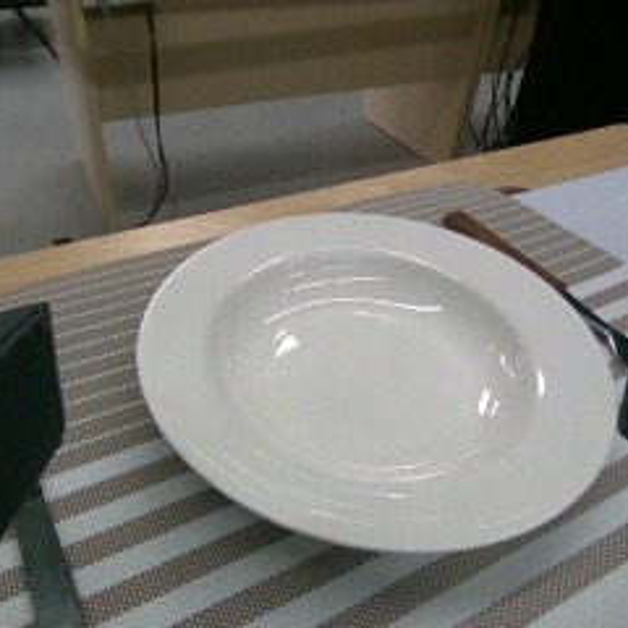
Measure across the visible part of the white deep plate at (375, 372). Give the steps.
Real span ≈ 20.4 cm
Edge pixels: (142, 324), (612, 441)
Apparent span = √((612 − 142)² + (441 − 324)²) = 484 px
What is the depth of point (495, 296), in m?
0.300
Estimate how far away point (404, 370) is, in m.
0.291
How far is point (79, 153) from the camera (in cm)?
192.6
